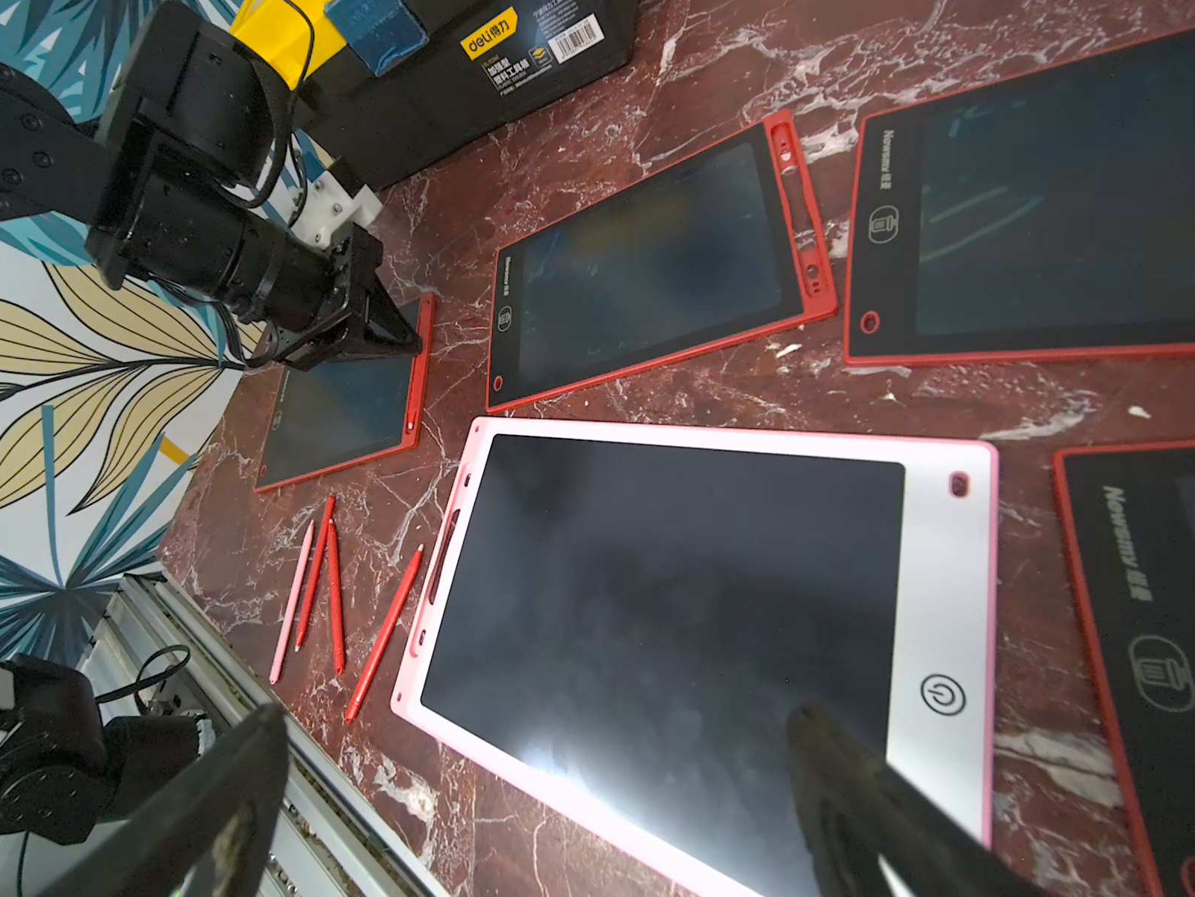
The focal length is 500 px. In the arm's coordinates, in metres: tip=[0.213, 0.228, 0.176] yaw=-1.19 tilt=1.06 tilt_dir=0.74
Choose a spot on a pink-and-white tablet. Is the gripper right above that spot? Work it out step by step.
Pink-and-white tablet: at (946, 589)
Where the gripper would land: (735, 731)
Offset right in the image ≈ 0.087 m
Offset up in the image ≈ 0.046 m
Image right, in the arm's axes = (cos(yaw), sin(yaw)) = (cos(-1.19), sin(-1.19)) = (0.372, -0.928)
Image up, in the arm's axes = (-sin(yaw), cos(yaw)) = (0.928, 0.372)
Move = offset right * image right + offset up * image up = 0.087 * (0.372, -0.928) + 0.046 * (0.928, 0.372) = (0.075, -0.064) m
Goal = tip + move = (0.213, 0.228) + (0.075, -0.064) = (0.288, 0.164) m
Distance to move = sqrt(0.075^2 + (-0.064)^2) = 0.099 m
Lined up (within 0.02 m)? 0.099 >= 0.02, so no
